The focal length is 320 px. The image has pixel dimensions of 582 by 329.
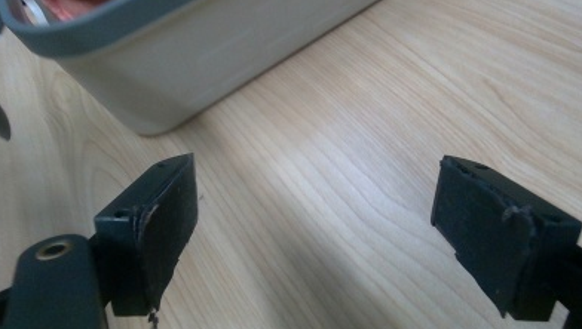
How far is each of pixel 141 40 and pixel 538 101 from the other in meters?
0.215

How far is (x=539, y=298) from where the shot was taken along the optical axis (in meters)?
0.066

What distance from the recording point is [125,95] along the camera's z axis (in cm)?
17.3

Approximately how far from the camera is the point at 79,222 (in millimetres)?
185

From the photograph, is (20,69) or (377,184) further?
(20,69)

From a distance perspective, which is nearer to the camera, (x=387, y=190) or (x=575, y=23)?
(x=387, y=190)

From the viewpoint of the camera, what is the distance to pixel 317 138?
0.191 metres

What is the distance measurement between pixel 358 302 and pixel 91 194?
0.544 ft

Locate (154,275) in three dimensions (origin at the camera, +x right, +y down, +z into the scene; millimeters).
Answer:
(-29, 23, 67)

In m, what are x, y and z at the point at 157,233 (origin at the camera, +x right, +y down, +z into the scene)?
(-0.029, 0.015, 0.069)

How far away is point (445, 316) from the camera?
135 millimetres

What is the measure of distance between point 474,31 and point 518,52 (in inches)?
1.24

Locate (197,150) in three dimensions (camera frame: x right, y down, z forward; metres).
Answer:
(-0.058, -0.009, 0.200)

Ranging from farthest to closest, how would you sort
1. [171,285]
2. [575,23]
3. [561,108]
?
[575,23] > [561,108] > [171,285]

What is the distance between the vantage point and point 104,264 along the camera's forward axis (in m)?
0.063

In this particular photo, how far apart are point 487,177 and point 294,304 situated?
0.333ft

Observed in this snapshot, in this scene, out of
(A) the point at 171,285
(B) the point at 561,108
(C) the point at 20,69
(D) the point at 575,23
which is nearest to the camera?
(A) the point at 171,285

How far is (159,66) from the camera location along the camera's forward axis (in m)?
0.169

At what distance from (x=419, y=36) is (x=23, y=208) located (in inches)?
11.16

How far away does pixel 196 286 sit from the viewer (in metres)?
0.156

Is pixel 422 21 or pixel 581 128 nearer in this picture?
pixel 581 128

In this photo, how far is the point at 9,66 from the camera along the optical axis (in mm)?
282
